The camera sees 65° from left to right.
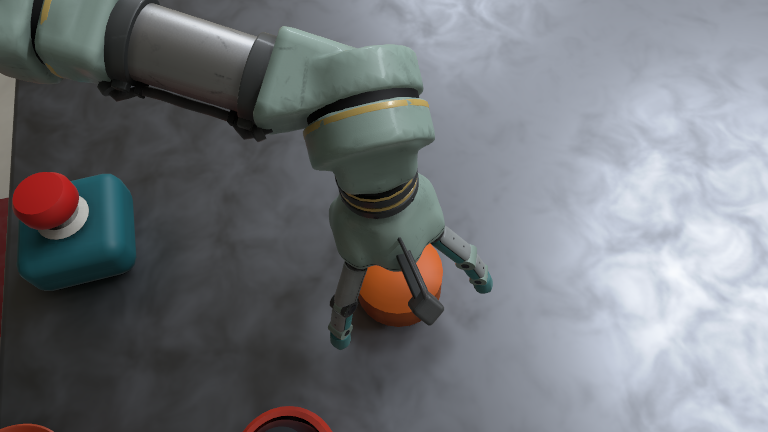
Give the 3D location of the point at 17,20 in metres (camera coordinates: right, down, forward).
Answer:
(-0.199, -0.106, 0.327)

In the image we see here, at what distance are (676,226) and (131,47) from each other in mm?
572

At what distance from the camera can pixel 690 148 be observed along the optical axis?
2.322ft

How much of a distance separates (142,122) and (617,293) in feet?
1.964

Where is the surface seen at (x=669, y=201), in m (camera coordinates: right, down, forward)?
(0.321, -0.016, 0.675)

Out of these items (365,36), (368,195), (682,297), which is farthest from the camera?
(365,36)

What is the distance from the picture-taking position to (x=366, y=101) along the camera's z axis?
342 millimetres

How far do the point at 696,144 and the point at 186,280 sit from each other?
0.606 m

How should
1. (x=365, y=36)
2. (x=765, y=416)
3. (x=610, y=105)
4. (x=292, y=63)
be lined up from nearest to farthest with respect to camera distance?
(x=292, y=63)
(x=765, y=416)
(x=610, y=105)
(x=365, y=36)

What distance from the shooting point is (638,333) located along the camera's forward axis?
0.603 metres

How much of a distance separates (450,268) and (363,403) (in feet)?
0.550

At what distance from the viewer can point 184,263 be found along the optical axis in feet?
2.171

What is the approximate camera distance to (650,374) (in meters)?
0.583

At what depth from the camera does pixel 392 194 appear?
1.367ft

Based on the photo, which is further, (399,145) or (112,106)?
(112,106)

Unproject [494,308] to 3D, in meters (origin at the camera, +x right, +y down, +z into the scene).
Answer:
(0.114, 0.096, 0.622)

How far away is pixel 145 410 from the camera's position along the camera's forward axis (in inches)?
23.09

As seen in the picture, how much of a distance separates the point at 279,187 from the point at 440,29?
0.318 metres

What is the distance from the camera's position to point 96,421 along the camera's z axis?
1.913 ft

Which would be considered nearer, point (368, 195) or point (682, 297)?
point (368, 195)

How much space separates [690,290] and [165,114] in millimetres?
646

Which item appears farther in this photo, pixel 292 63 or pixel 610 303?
pixel 610 303

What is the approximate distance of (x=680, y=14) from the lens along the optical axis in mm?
812
